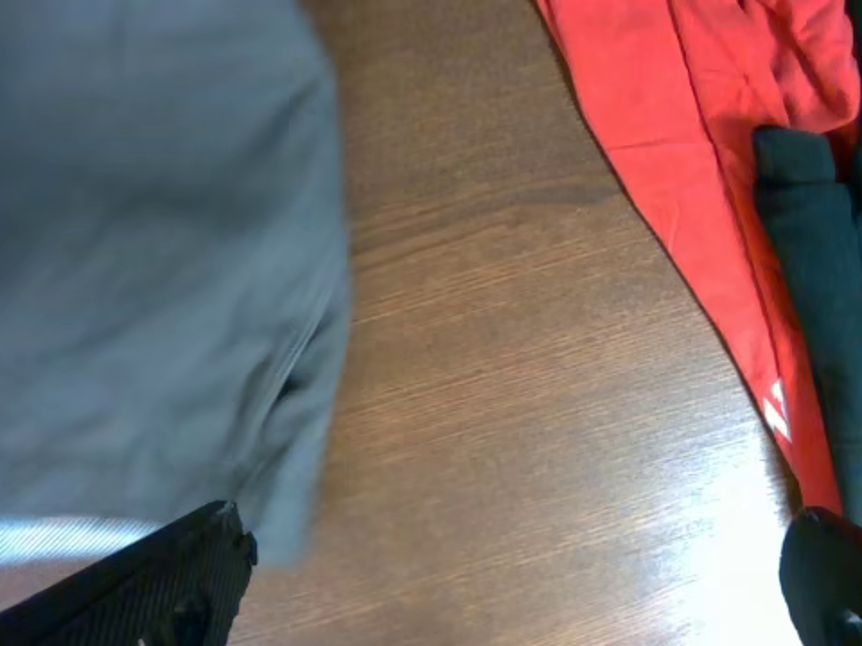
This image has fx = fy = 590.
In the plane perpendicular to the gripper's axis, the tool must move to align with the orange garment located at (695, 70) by 9.5 cm to the right and 6.5 cm up.
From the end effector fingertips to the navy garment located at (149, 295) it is 28.4 cm.
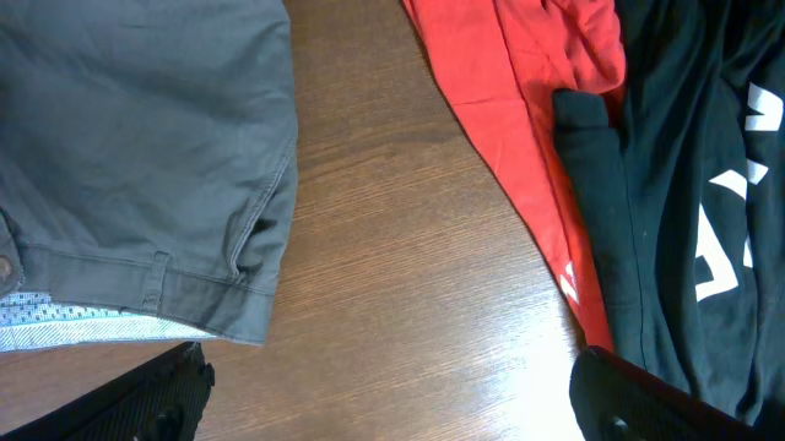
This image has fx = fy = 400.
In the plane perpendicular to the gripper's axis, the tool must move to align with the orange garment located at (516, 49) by 9.8 cm to the right and 6.4 cm up.
